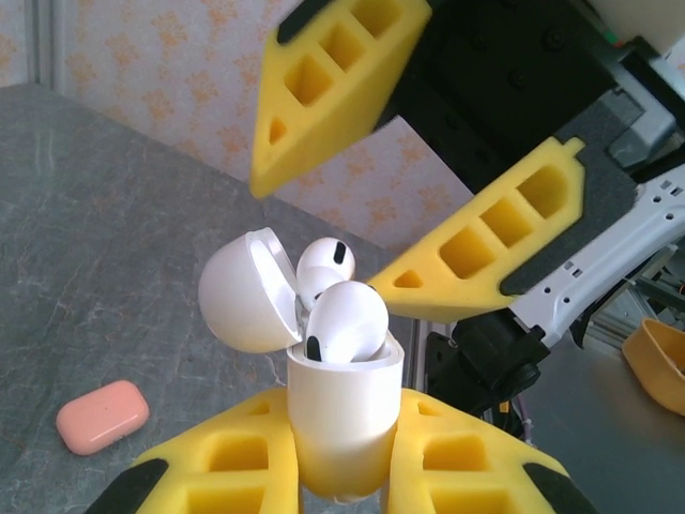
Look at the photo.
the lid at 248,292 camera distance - 6.4 cm
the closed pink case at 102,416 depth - 31.7 cm
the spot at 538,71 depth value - 11.5 cm
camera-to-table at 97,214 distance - 50.7 cm
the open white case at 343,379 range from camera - 6.5 cm
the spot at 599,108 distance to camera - 9.8 cm
